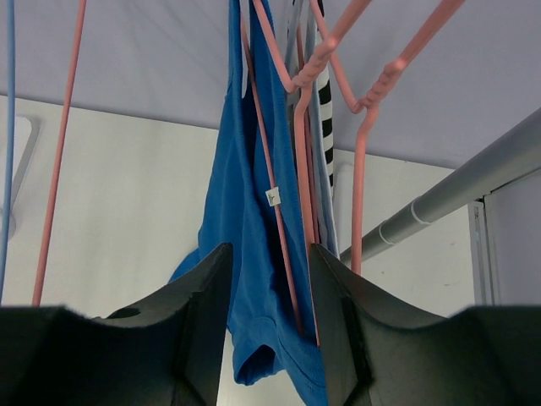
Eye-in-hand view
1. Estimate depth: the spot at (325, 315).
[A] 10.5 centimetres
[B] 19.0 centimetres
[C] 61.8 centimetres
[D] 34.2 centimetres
A
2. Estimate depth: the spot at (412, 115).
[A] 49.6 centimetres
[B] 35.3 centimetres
A
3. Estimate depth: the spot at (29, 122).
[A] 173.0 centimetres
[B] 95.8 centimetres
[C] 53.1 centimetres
C
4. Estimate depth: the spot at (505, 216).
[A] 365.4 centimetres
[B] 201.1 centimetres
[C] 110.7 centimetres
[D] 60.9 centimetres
D
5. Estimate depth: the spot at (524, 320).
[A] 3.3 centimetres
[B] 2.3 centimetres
A
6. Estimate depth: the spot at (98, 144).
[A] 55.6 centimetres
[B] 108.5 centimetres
A
